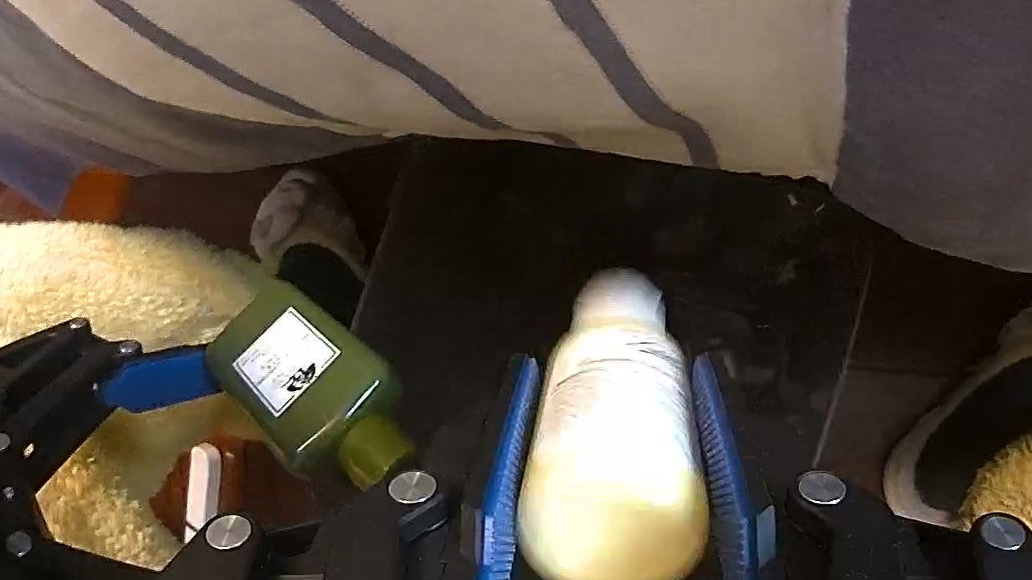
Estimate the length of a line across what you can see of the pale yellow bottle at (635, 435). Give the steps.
True size: about 2.6 cm
Edges: (534, 435), (694, 435)
Size in pixels = 694 - 534 = 160 px
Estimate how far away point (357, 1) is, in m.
0.105
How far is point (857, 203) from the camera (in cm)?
19.5
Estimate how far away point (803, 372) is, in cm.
19.7
